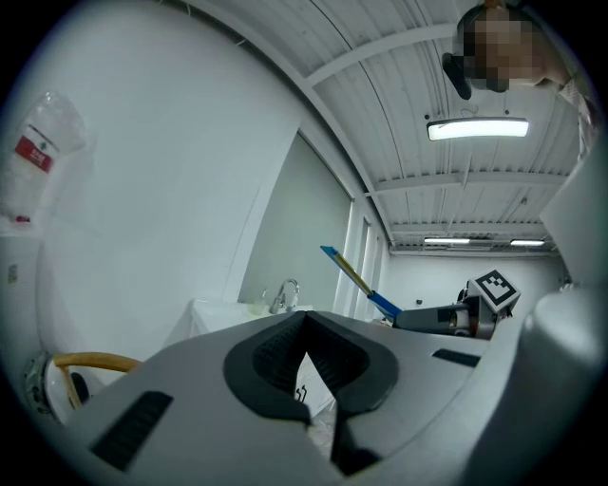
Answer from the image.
(1) Tell me the distance from the camera to the spot at (420, 197). Give it in m.
Solution: 2.07 m
(2) what is distance of the spot at (436, 232) to the camera
Give it in m.
Solution: 2.49 m
(3) How far is the spot at (296, 172) from where the picture was taken? Give it in m.
Solution: 1.30 m
(4) the spot at (331, 125) further from lens than the spot at (172, 240)
Solution: yes
(5) Does the spot at (313, 230) appear closer to the camera than the spot at (292, 177) in this picture?
Solution: no
